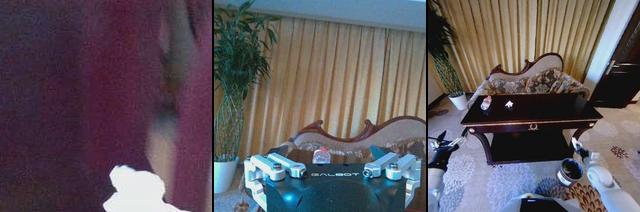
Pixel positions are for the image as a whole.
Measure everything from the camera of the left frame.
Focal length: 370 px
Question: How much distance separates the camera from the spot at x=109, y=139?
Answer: 86.7 centimeters

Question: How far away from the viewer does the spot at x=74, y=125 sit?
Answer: 82.8 centimeters

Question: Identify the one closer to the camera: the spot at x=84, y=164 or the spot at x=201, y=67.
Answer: the spot at x=201, y=67

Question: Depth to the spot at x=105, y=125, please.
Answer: 84.7 centimeters

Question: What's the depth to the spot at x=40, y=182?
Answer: 85.7 centimeters

